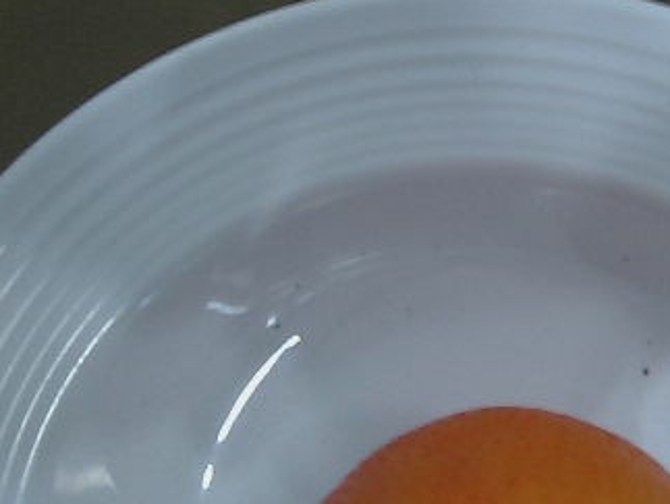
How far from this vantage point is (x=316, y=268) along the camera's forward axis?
17.6 centimetres

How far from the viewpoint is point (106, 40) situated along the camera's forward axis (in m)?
0.19

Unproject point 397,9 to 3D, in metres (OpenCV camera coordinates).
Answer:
(0.009, -0.037, 0.146)

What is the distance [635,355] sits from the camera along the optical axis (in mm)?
175

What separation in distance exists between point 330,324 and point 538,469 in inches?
2.46

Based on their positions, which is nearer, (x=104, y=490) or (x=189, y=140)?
(x=189, y=140)

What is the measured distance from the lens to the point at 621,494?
12.7 centimetres

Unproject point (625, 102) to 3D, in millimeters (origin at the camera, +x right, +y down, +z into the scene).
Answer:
(46, -23, 147)

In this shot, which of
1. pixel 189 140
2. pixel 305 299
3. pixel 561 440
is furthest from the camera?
pixel 305 299

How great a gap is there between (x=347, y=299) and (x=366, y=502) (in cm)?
5.2

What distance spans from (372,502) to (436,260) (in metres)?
0.05

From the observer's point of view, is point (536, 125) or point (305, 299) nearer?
point (536, 125)

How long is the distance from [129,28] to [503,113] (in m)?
0.08

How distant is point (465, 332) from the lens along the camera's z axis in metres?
0.18

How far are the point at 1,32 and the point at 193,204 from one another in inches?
2.42

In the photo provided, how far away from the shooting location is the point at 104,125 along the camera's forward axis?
0.512 feet

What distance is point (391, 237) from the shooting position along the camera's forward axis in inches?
6.78

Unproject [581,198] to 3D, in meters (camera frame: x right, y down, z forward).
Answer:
(0.042, -0.009, 0.161)

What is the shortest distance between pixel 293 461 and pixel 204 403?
0.066ft

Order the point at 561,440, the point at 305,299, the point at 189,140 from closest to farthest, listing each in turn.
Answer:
the point at 561,440, the point at 189,140, the point at 305,299

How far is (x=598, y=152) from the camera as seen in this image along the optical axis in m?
0.15

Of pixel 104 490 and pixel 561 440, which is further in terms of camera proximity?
pixel 104 490

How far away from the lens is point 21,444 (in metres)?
0.18
